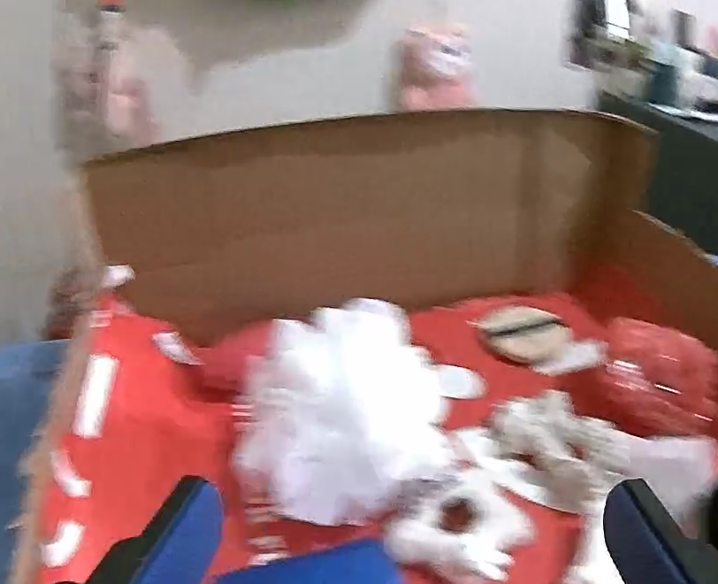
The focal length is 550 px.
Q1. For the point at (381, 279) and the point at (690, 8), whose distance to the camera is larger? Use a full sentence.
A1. Of the point at (381, 279) and the point at (690, 8), the one with the larger depth is the point at (690, 8).

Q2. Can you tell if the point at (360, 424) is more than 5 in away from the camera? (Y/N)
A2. Y

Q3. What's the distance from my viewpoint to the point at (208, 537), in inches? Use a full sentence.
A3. From the viewpoint of this photo, the point at (208, 537) is 4.1 in away.

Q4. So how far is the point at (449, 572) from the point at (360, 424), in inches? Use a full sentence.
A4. The vector from the point at (449, 572) to the point at (360, 424) has a length of 2.7 in.

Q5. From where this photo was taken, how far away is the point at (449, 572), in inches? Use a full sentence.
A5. The point at (449, 572) appears at a camera distance of 7.5 in.

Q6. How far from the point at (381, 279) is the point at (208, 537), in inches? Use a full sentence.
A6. From the point at (208, 537) to the point at (381, 279) it is 10.5 in.

